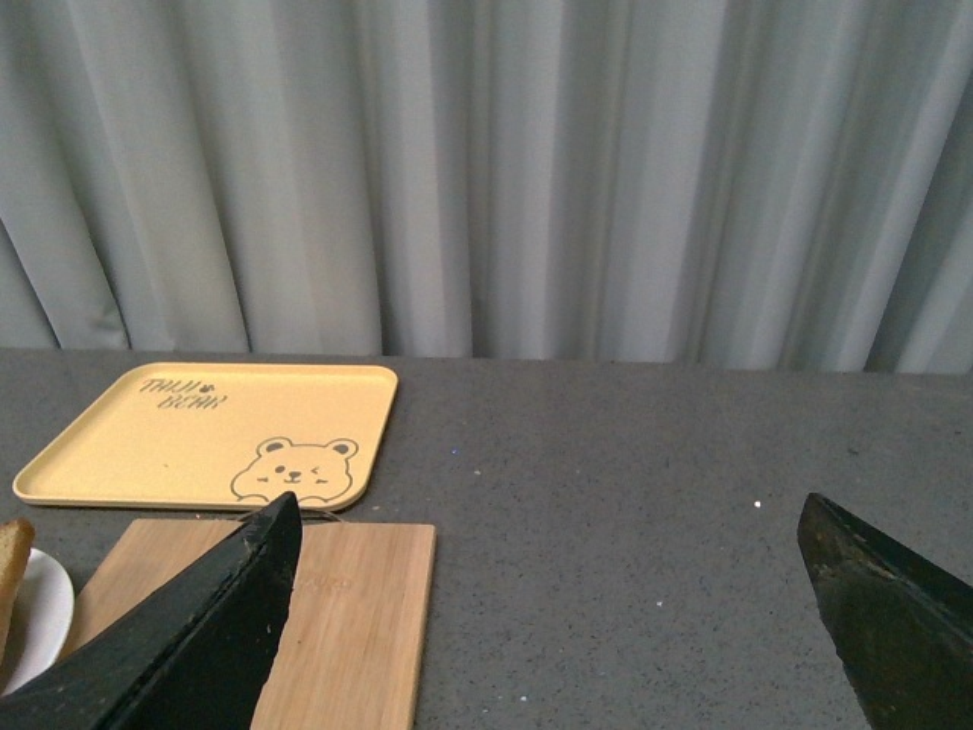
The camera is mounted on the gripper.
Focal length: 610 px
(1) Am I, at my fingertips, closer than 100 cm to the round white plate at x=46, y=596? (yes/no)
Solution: yes
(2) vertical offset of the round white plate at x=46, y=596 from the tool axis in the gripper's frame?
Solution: down: 25.9 cm
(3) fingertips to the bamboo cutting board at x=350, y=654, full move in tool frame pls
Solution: left: 9.2 cm, down: 26.3 cm, forward: 15.5 cm
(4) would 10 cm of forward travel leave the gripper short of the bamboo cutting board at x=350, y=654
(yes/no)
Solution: yes
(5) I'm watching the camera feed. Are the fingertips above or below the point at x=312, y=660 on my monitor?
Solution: above
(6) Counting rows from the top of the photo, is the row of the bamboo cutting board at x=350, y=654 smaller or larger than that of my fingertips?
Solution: larger
